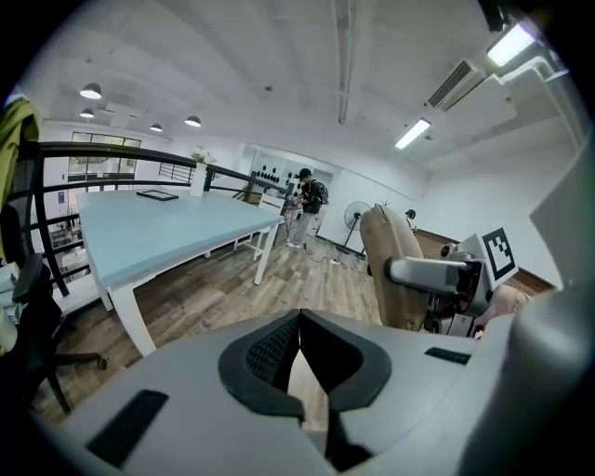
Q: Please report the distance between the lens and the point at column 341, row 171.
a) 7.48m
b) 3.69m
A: b
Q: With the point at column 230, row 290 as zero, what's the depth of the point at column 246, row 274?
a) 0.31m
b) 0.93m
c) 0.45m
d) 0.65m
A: a
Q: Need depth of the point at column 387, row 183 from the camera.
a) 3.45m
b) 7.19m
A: a
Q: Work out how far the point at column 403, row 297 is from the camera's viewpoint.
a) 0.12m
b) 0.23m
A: a
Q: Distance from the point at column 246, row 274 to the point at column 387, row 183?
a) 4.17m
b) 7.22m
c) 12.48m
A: a
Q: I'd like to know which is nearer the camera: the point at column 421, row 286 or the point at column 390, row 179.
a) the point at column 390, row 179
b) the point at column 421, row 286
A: b
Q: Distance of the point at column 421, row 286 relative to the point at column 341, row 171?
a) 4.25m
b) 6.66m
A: a
